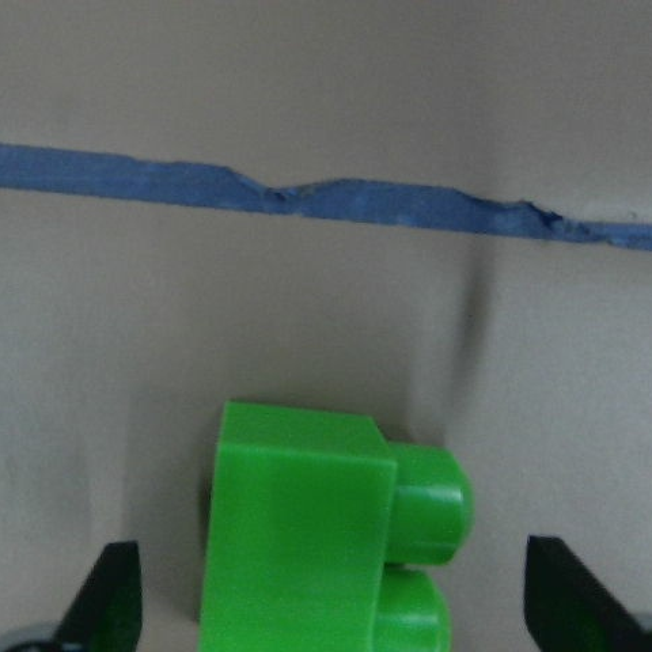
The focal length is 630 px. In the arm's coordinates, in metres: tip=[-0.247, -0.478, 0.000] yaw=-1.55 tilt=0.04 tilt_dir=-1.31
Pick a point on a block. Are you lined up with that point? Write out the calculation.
Block: at (307, 531)
Spot straight below the gripper: (329, 553)
Offset right in the picture ~ -0.007 m
Offset up in the picture ~ 0.018 m
Picture right, in the arm's axes = (cos(yaw), sin(yaw)) = (cos(-1.55), sin(-1.55)) = (0.021, -1.000)
Picture up, in the arm's axes = (-sin(yaw), cos(yaw)) = (1.000, 0.021)
Move = offset right * picture right + offset up * picture up = -0.007 * (0.021, -1.000) + 0.018 * (1.000, 0.021) = (0.018, 0.007) m
New position = tip + move = (-0.247, -0.478) + (0.018, 0.007) = (-0.229, -0.471) m
Length of the move = sqrt(0.018**2 + 0.007**2) = 0.019 m
Lined up (within 0.02 m)? 0.019 < 0.02, so yes
